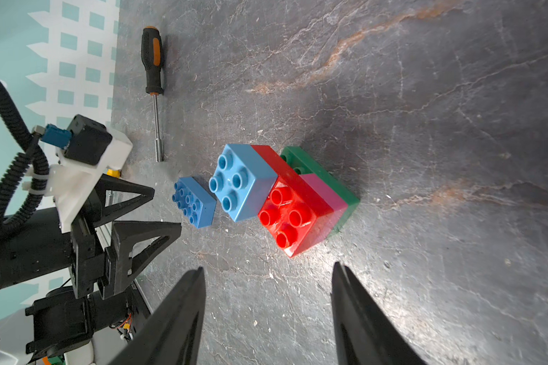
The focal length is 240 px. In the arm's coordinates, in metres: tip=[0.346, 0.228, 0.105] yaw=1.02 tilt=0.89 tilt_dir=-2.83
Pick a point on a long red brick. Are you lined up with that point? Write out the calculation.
Long red brick: pixel (291, 214)
Spot straight below the gripper: (366, 242)
Offset right in the image ≈ -0.018 m
Offset up in the image ≈ 0.023 m
Image right, in the arm's axes = (cos(yaw), sin(yaw)) = (cos(1.02), sin(1.02)) = (0.523, 0.852)
Image up, in the arm's axes = (-sin(yaw), cos(yaw)) = (-0.852, 0.523)
Move = offset right × image right + offset up × image up = -0.018 × (0.523, 0.852) + 0.023 × (-0.852, 0.523) = (-0.029, -0.003) m
Goal = tip + move = (0.346, 0.228) + (-0.029, -0.003) = (0.317, 0.225) m
Length of the move = √((-0.029)² + (-0.003)²) = 0.029 m
Lined up (within 0.02 m)? 0.029 ≥ 0.02, so no
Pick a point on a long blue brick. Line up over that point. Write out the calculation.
Long blue brick: pixel (194, 202)
Spot straight below the gripper: (366, 242)
Offset right in the image ≈ -0.183 m
Offset up in the image ≈ 0.012 m
Image right, in the arm's axes = (cos(yaw), sin(yaw)) = (cos(1.02), sin(1.02)) = (0.523, 0.852)
Image up, in the arm's axes = (-sin(yaw), cos(yaw)) = (-0.852, 0.523)
Move = offset right × image right + offset up × image up = -0.183 × (0.523, 0.852) + 0.012 × (-0.852, 0.523) = (-0.106, -0.150) m
Goal = tip + move = (0.346, 0.228) + (-0.106, -0.150) = (0.240, 0.078) m
Length of the move = √((-0.106)² + (-0.150)²) = 0.184 m
Already lined up (within 0.02 m)? 0.184 ≥ 0.02, so no
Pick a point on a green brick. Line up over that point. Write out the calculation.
Green brick: pixel (319, 170)
Spot straight below the gripper: (366, 242)
Offset right in the image ≈ -0.029 m
Offset up in the image ≈ 0.045 m
Image right, in the arm's axes = (cos(yaw), sin(yaw)) = (cos(1.02), sin(1.02)) = (0.523, 0.852)
Image up, in the arm's axes = (-sin(yaw), cos(yaw)) = (-0.852, 0.523)
Move = offset right × image right + offset up × image up = -0.029 × (0.523, 0.852) + 0.045 × (-0.852, 0.523) = (-0.054, -0.001) m
Goal = tip + move = (0.346, 0.228) + (-0.054, -0.001) = (0.292, 0.227) m
Length of the move = √((-0.054)² + (-0.001)²) = 0.054 m
Already lined up (within 0.02 m)? 0.054 ≥ 0.02, so no
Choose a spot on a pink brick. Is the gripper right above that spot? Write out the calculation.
Pink brick: pixel (330, 195)
Spot straight below the gripper: (366, 242)
Offset right in the image ≈ -0.012 m
Offset up in the image ≈ 0.031 m
Image right, in the arm's axes = (cos(yaw), sin(yaw)) = (cos(1.02), sin(1.02)) = (0.523, 0.852)
Image up, in the arm's axes = (-sin(yaw), cos(yaw)) = (-0.852, 0.523)
Move = offset right × image right + offset up × image up = -0.012 × (0.523, 0.852) + 0.031 × (-0.852, 0.523) = (-0.033, 0.006) m
Goal = tip + move = (0.346, 0.228) + (-0.033, 0.006) = (0.313, 0.234) m
Length of the move = √((-0.033)² + 0.006²) = 0.034 m
Lined up (within 0.02 m)? 0.034 ≥ 0.02, so no
